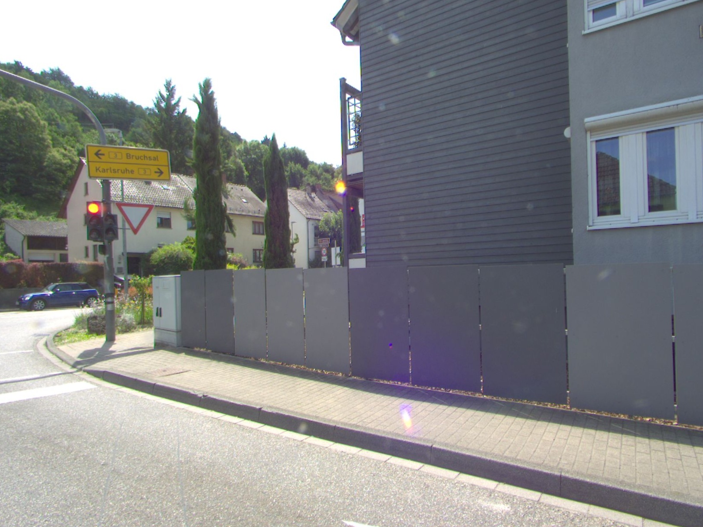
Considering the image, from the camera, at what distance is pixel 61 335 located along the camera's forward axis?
11.3 meters

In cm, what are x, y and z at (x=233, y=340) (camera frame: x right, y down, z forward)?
(-202, 127, 754)

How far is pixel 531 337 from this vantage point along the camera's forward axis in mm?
4549

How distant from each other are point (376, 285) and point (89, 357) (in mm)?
5894

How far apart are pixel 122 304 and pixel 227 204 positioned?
6396 mm

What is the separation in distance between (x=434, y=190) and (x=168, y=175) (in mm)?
6658

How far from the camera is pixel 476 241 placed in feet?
26.7

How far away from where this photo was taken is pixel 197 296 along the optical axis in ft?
27.1

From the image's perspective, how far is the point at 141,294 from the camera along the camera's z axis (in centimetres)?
1345

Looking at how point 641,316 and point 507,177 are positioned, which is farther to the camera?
point 507,177

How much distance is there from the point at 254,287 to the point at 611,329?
512 cm

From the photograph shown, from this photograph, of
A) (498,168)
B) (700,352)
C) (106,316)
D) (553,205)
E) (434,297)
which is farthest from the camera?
(106,316)

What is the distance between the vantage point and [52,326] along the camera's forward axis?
1391 centimetres

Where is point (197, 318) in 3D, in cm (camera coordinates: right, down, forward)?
(-287, 99, 823)

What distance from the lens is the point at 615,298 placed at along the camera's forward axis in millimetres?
4124

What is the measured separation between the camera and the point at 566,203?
7233 mm

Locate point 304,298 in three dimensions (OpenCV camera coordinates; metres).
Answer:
(-0.69, 0.50, 6.42)

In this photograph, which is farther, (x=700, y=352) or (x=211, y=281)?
(x=211, y=281)

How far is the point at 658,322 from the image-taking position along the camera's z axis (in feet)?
12.9

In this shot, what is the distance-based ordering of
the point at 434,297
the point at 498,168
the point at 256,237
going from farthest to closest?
the point at 256,237
the point at 498,168
the point at 434,297

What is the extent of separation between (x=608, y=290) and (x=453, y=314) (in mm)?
1618

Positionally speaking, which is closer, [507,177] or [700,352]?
[700,352]

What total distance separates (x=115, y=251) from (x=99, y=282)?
7.03 m
